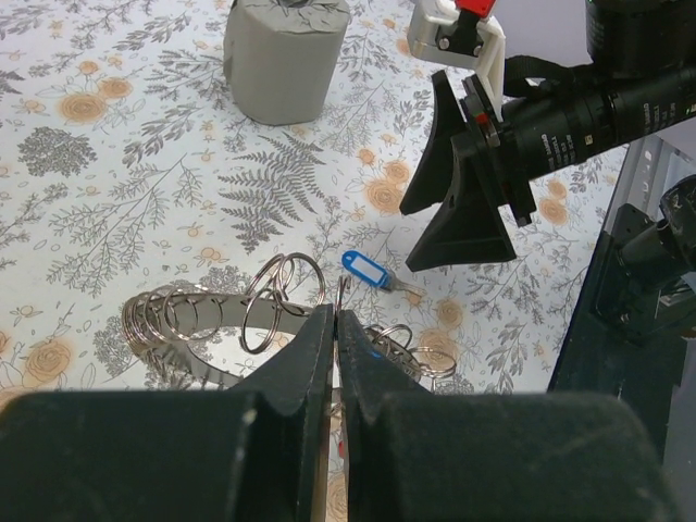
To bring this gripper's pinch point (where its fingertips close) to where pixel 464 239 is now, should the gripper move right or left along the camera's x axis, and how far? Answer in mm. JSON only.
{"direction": "right", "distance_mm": 91}

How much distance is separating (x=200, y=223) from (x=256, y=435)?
0.376m

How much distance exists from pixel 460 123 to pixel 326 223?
0.526 feet

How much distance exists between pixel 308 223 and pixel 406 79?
0.283 metres

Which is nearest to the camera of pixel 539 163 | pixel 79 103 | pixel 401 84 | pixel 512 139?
pixel 512 139

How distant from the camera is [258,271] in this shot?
377mm

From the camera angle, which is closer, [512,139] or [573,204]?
[512,139]

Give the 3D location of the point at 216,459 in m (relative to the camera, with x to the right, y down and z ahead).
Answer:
(-0.009, 0.014, 0.031)

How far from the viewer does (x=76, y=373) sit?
0.993ft

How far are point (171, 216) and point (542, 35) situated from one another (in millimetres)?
600

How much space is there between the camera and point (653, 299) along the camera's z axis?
47.9 centimetres

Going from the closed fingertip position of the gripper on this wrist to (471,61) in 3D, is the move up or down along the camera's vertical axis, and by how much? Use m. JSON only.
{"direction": "up", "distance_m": 0.133}

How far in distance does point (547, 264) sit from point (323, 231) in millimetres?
257

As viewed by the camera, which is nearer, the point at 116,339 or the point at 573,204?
the point at 116,339

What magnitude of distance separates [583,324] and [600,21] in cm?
32.5

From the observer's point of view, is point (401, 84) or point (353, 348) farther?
point (401, 84)

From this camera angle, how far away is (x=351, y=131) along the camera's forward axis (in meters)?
0.493

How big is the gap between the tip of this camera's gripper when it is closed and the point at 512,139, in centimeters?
17.2

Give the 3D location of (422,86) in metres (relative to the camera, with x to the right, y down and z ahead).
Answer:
(0.111, -0.239, 0.570)

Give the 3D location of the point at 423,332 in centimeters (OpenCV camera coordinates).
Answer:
(7.7, 6.2, 39.2)

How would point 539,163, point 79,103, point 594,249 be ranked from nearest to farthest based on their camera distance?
point 539,163 → point 79,103 → point 594,249

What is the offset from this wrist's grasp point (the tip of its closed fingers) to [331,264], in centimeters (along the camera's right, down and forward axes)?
(-0.6, -1.8, 25.2)

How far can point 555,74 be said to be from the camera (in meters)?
0.261

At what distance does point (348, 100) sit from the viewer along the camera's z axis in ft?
1.696

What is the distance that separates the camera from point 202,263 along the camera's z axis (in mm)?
368

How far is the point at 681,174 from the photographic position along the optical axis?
0.635m

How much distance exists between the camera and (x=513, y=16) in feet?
2.088
